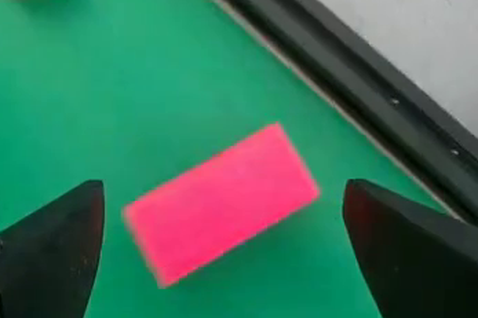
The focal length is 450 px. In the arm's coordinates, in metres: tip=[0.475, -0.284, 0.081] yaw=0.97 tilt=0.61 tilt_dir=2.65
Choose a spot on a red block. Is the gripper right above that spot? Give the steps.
Red block: pixel (241, 192)
Where the gripper would land: (221, 206)
Gap right in the picture ≈ 0.007 m
Gap up in the picture ≈ 0.005 m
Picture right, in the arm's axes = (cos(yaw), sin(yaw)) = (cos(0.97), sin(0.97)) = (0.565, 0.825)
Picture up, in the arm's axes = (-sin(yaw), cos(yaw)) = (-0.825, 0.565)
Move = gap right × picture right + gap up × picture up = 0.007 × (0.565, 0.825) + 0.005 × (-0.825, 0.565) = (0.000, 0.009) m
Goal = tip + move = (0.475, -0.284) + (0.000, 0.009) = (0.475, -0.275) m
Length of the move = √(0.000² + 0.009²) = 0.009 m
Lined up (within 0.02 m)? 0.009 < 0.02, so yes
